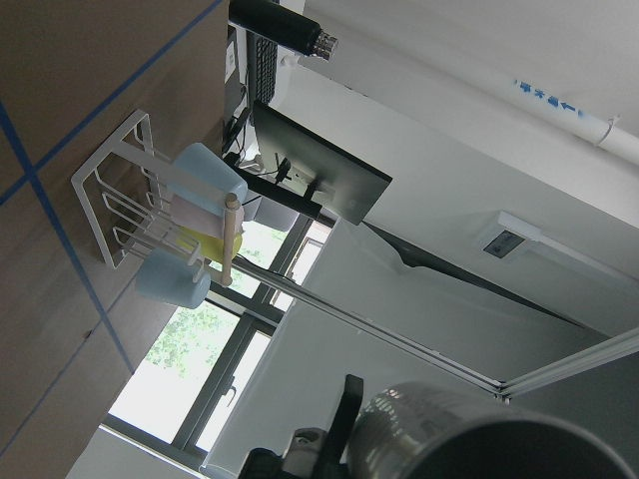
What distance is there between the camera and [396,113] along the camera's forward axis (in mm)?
2262

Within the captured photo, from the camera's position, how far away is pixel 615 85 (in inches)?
95.00

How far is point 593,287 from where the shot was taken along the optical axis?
8.729ft

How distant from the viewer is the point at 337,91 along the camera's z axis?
7.554ft

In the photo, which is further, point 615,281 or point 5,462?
point 615,281

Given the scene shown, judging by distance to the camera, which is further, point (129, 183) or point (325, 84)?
point (325, 84)

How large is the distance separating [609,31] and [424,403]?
2713mm

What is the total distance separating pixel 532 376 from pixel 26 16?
1.267 metres

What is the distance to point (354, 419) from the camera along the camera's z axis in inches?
7.45

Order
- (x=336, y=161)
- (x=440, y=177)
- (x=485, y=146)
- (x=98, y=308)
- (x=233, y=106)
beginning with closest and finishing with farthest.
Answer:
(x=98, y=308) < (x=336, y=161) < (x=233, y=106) < (x=485, y=146) < (x=440, y=177)

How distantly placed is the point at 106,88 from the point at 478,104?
220.7 centimetres

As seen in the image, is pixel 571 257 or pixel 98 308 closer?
pixel 98 308

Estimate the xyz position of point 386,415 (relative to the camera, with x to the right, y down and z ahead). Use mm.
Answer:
(24, 63, 167)

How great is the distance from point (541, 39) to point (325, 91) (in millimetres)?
1157

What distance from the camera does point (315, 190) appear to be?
1.175 m

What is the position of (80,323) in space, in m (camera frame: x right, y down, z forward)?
(-0.372, 0.127, 0.720)

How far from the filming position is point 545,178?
2.236 m

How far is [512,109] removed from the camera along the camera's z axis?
7.822ft

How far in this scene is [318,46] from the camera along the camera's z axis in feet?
3.067

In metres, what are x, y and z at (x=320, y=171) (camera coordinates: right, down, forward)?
(0.002, -0.160, 1.043)

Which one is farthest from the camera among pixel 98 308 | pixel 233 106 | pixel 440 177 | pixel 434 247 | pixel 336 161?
pixel 434 247

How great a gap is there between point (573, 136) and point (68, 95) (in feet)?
8.274

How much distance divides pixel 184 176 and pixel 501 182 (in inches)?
82.30
